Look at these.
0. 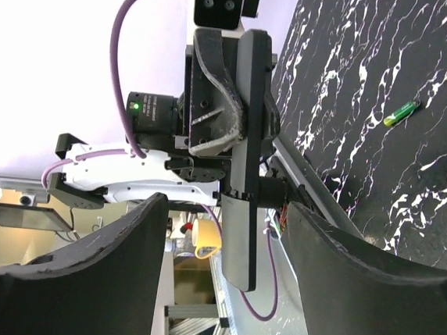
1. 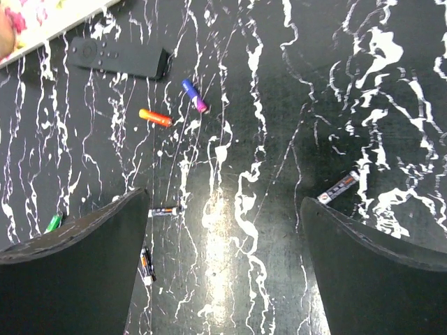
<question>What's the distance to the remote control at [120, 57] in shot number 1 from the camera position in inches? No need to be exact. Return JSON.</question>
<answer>{"estimate_in": 14}</answer>
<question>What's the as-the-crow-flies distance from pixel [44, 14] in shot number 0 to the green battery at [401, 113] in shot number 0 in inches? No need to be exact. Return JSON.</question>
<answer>{"estimate_in": 27}</answer>
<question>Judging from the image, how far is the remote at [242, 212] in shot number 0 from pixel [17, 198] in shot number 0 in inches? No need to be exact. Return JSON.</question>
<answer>{"estimate_in": 33}</answer>
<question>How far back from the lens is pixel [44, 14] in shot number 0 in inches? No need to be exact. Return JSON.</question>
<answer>{"estimate_in": 25}</answer>
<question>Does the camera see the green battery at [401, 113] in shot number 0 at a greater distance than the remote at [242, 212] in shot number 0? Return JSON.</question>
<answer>{"estimate": true}</answer>
